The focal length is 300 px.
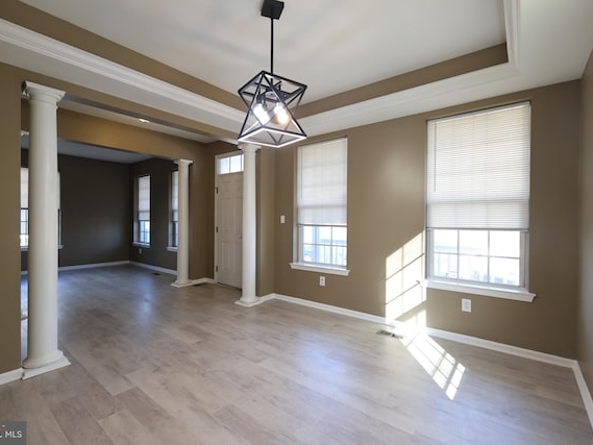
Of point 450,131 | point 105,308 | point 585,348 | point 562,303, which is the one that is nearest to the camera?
point 585,348

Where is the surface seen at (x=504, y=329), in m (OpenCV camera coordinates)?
(2.04, 1.06, 2.97)

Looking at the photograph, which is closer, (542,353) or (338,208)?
(542,353)

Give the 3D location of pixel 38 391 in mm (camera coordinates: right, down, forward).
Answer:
(-1960, 1279, 2180)

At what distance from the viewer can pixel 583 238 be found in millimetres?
2440

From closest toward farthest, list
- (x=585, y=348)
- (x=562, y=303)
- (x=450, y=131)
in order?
(x=585, y=348) → (x=562, y=303) → (x=450, y=131)

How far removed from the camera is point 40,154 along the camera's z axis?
245 cm

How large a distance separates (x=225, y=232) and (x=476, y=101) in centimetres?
434

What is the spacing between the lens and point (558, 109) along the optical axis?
2.73 metres

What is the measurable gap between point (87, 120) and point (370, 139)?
13.1 ft

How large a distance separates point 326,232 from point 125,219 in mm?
6479

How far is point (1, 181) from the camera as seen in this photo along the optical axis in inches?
89.6

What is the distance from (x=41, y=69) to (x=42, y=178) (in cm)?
90

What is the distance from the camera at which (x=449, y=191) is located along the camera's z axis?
130 inches

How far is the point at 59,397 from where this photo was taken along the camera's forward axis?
2109mm

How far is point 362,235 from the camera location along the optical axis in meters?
3.94

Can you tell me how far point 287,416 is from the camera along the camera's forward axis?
1.97 meters

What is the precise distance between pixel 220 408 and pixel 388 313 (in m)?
2.37

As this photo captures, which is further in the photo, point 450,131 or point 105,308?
point 105,308

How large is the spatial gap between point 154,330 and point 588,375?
155 inches

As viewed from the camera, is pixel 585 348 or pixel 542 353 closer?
pixel 585 348

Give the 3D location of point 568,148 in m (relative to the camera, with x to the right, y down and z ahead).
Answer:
(2.40, -0.65, 2.69)

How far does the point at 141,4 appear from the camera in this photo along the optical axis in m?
2.17
